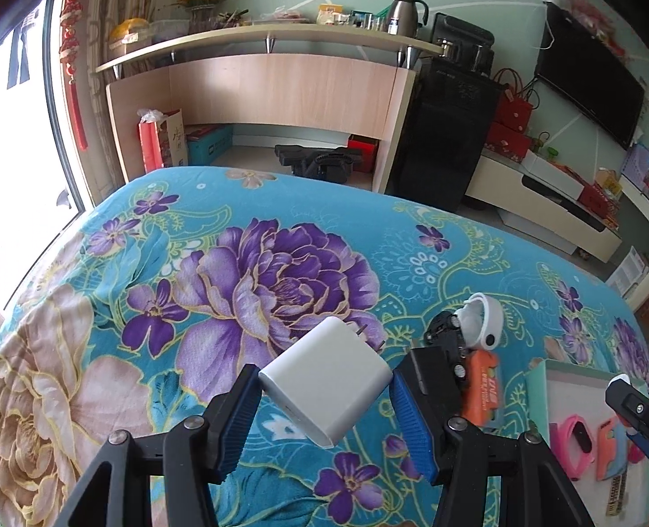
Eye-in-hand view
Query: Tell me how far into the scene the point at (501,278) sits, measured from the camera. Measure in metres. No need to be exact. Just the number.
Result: 0.29
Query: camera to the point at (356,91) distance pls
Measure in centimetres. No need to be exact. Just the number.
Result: 110
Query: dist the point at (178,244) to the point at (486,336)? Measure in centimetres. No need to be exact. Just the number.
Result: 31
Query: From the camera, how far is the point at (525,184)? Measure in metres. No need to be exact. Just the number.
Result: 1.06
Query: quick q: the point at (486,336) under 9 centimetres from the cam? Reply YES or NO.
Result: NO
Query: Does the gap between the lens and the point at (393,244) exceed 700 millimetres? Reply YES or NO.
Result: NO
